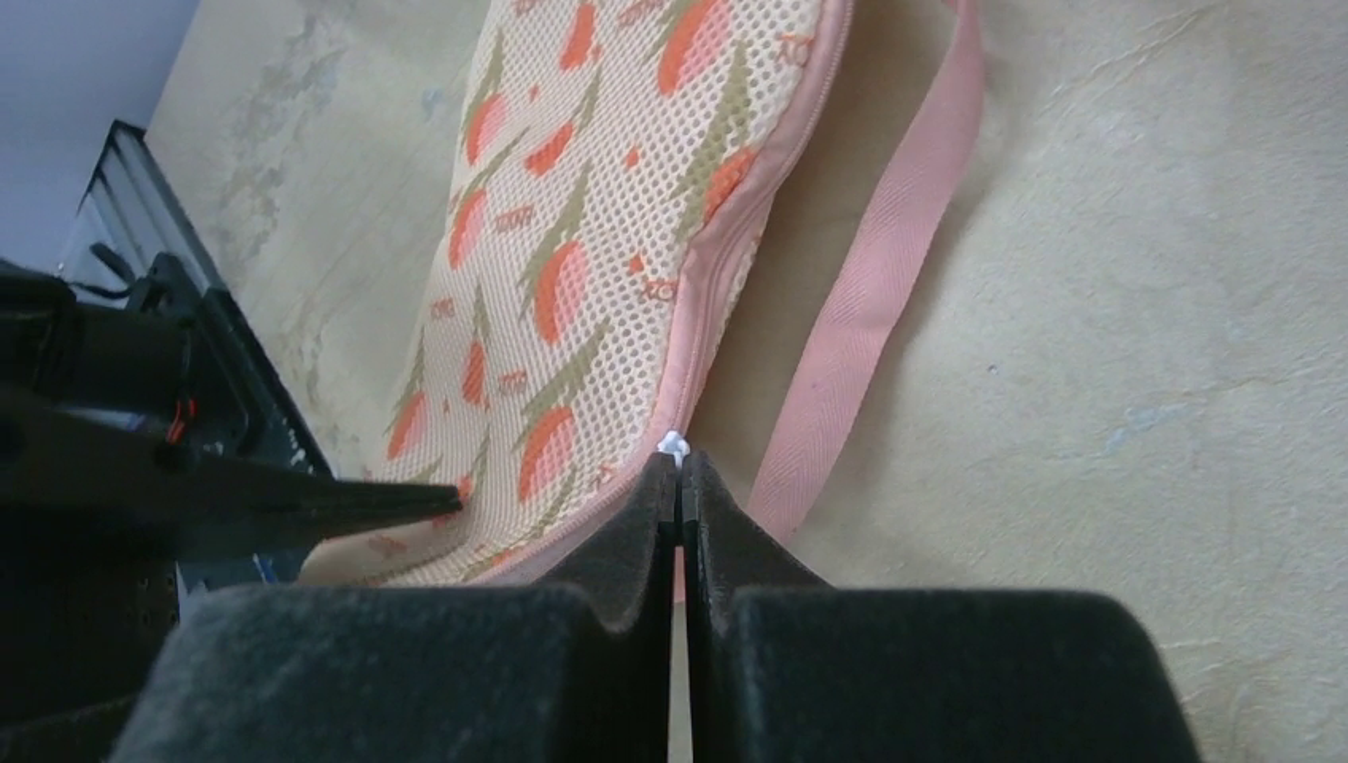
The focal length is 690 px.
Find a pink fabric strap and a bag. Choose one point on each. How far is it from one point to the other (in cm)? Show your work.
Pink fabric strap: pixel (868, 298), depth: about 19.8 cm
Bag: pixel (643, 110), depth: about 20.2 cm
Difference across the image: about 8.6 cm
Depth difference = 20.2 - 19.8 = 0.4 cm
Straight-line distance = sqrt(difference across the image^2 + depth difference^2) = sqrt(8.6^2 + 0.4^2) = 8.6 cm
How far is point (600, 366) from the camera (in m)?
0.196
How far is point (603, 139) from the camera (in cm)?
21.2
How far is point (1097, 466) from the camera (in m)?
0.169
